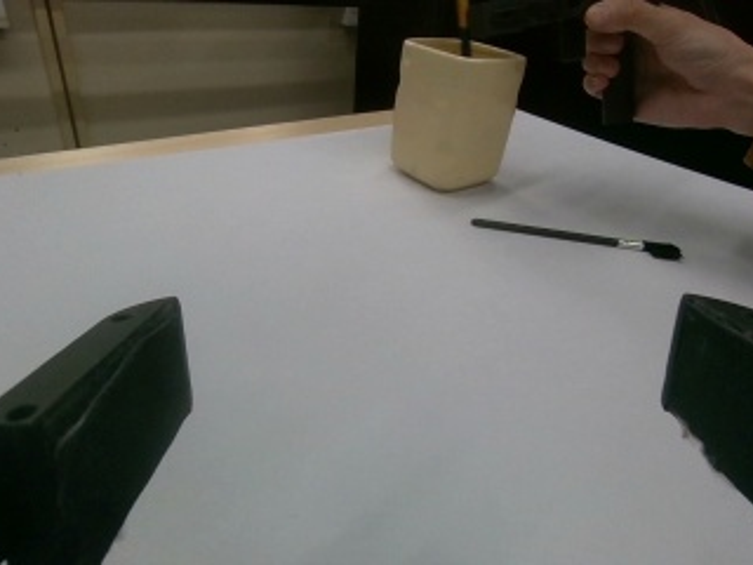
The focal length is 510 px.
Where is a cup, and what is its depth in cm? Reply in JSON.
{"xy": [452, 111], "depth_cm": 39.6}
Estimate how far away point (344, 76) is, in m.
1.81
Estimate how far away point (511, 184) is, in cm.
47.5
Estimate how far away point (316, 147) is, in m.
0.49
